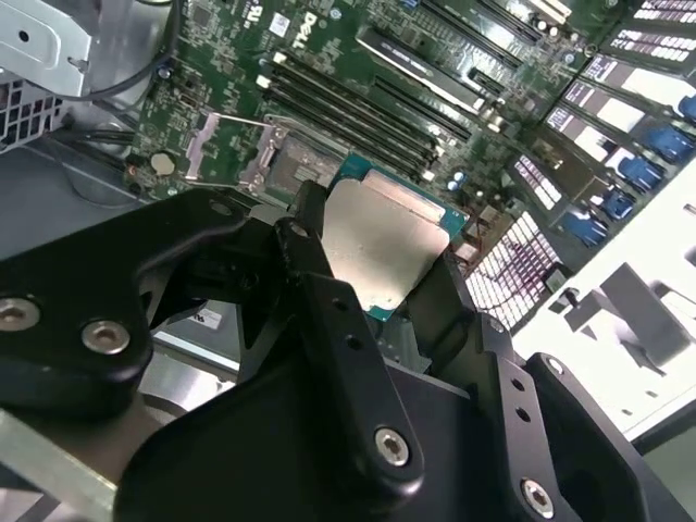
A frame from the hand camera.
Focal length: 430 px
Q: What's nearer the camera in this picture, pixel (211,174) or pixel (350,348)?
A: Pixel (350,348)
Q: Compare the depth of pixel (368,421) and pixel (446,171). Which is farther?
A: Pixel (446,171)
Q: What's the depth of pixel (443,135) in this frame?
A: 349 mm
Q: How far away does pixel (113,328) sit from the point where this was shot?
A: 62 mm
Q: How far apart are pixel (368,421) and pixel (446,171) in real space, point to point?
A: 330 mm
